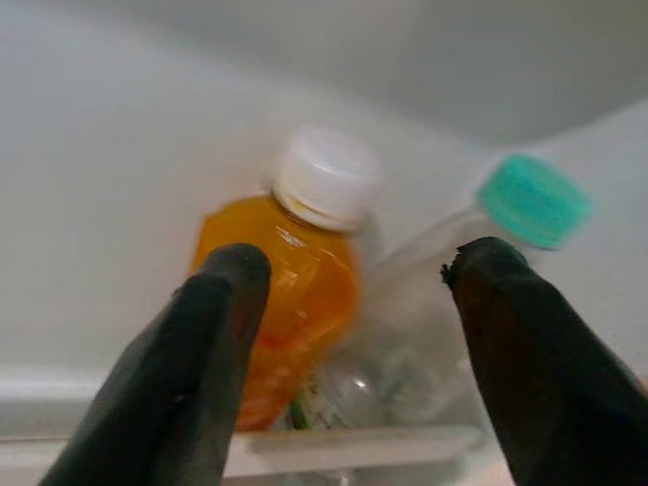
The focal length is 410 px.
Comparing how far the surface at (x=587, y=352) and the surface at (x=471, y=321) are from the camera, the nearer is the surface at (x=587, y=352).
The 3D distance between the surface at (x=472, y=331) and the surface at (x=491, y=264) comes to 0.6in.
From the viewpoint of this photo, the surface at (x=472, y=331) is 3.5in away.
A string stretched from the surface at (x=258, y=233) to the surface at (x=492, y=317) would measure 2.7in.
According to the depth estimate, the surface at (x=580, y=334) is 2.5in from the camera.
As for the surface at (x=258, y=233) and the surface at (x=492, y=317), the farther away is the surface at (x=258, y=233).
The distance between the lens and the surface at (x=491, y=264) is 3.4in.
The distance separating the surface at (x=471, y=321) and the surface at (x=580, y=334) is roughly 1.0in.
